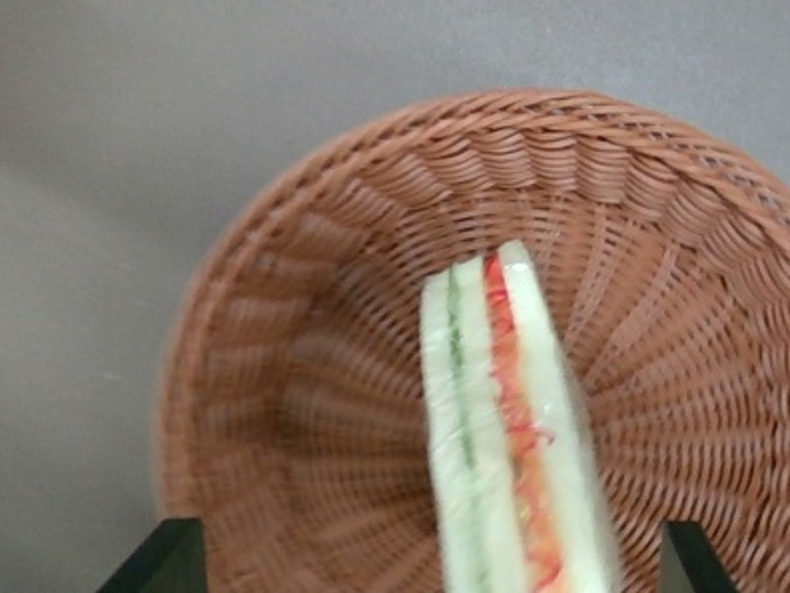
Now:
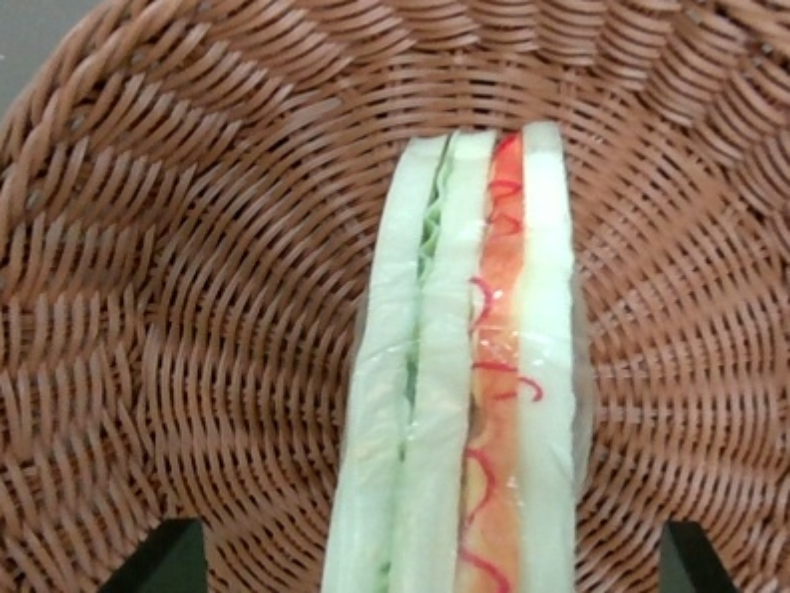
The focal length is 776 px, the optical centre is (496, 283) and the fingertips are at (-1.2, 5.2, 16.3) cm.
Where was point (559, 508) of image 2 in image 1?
[581, 510]
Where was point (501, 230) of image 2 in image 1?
[501, 331]
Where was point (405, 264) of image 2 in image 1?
[444, 375]
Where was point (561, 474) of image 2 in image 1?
[578, 489]
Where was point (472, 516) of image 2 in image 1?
[526, 530]
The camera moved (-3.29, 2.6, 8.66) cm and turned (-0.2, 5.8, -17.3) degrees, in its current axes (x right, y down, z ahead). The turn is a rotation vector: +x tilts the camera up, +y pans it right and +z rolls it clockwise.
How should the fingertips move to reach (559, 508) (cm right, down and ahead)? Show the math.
In image 1: (581, 510)
Lens distortion: small
With the camera's turn undone = (581, 510) rotated by (0.2, -5.8, 17.3) degrees = (433, 510)
Shift in x = 433 - 559 = -126 px
Pixels from centre = 433 - 496 = -63 px
Depth = (focal length × move right - pixels from centre × move ahead) / shift = (776 × (-3.29) - (-63) × 8.66) / (-126) = (-2553.04 - (-545.58)) / (-126) = -2007.46 / (-126) = 15.9 cm
Right of the camera = (x - centre x) × depth / focal length = (559 - 496) × 15.9 / 776 = 1.3 cm
Down from the camera = (y - centre y) × depth / focal length = (508 - 283) × 15.9 / 776 = 4.6 cm
Offset = (right, down, depth) - fingertips = (1.3, 4.6, 15.9) - (-1.2, 5.2, 16.3) = (2.5, -0.6, -0.4) cm
Between the fingers? maybe
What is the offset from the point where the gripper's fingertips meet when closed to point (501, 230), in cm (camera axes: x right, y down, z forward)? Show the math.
In image 1: (501, 331)
Lens distortion: small
With the camera's turn undone = (501, 331) rotated by (0.2, -5.8, 17.3) degrees = (409, 316)
Shift in x = 409 - 501 = -92 px
Pixels from centre = 409 - 496 = -87 px
Depth = (focal length × move right - pixels from centre × move ahead) / shift = (776 × (-3.29) - (-87) × 8.66) / (-92) = (-2553.04 - (-753.42)) / (-92) = -1799.62 / (-92) = 19.6 cm
Right of the camera = (x - centre x) × depth / focal length = (501 - 496) × 19.6 / 776 = 0.1 cm
Down from the camera = (y - centre y) × depth / focal length = (230 - 283) × 19.6 / 776 = -1.3 cm
Offset = (right, down, depth) - fingertips = (0.1, -1.3, 19.6) - (-1.2, 5.2, 16.3) = (1.3, -6.5, 3.3) cm
Between the fingers? no
